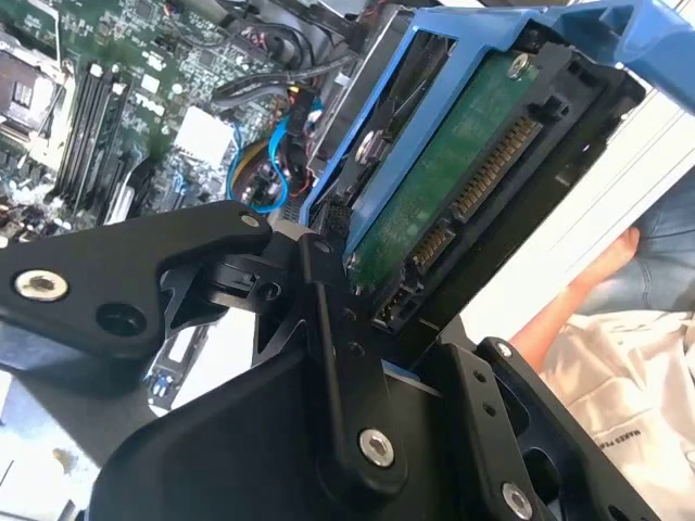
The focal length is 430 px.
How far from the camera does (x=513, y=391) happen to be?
0.354 ft

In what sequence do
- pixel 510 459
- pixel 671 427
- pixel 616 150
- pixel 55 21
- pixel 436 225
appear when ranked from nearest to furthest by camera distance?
pixel 510 459
pixel 436 225
pixel 55 21
pixel 616 150
pixel 671 427

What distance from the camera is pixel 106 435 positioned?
0.06 m

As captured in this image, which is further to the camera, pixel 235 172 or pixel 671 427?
pixel 671 427

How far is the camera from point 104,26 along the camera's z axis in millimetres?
355

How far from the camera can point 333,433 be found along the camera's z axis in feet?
0.21

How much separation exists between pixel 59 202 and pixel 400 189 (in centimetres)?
42.4

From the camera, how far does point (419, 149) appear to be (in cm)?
11.8

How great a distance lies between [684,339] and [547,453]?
2.465ft

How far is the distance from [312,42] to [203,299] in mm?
334

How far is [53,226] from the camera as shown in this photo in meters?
0.45

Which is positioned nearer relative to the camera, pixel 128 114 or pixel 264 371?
pixel 264 371

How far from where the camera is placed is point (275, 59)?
1.237ft

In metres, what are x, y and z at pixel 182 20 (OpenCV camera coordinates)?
(-0.137, -0.201, 0.356)

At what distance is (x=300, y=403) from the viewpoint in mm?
74

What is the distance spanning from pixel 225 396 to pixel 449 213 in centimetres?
6.2

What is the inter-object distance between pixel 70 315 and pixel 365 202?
3.69 inches

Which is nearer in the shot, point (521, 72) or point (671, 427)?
point (521, 72)

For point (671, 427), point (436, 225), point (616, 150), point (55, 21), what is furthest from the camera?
point (671, 427)

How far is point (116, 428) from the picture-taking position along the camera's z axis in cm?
6.2

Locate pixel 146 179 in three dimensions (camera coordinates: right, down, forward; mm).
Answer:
(-180, -72, 383)

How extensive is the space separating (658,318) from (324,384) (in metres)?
0.81

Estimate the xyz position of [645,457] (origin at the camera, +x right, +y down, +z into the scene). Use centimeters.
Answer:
(38.4, 25.4, 54.6)
